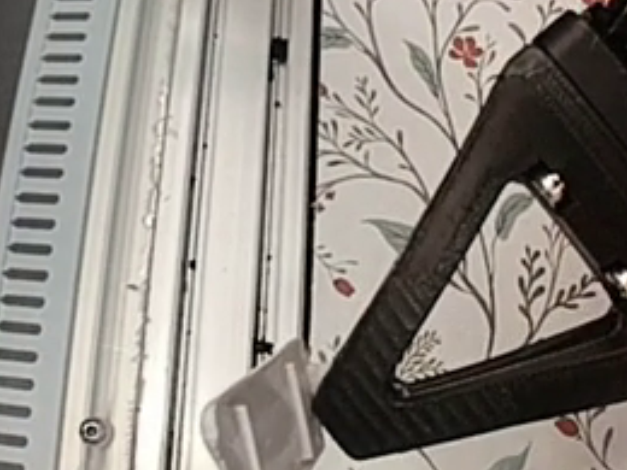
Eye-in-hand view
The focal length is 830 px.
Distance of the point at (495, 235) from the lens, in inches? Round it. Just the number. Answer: 13
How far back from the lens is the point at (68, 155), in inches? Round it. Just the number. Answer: 13
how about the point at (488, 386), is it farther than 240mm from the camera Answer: No
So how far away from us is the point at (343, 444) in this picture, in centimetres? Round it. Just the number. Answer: 15
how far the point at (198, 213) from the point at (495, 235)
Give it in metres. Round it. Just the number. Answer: 0.12
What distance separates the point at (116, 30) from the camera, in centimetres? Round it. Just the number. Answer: 35
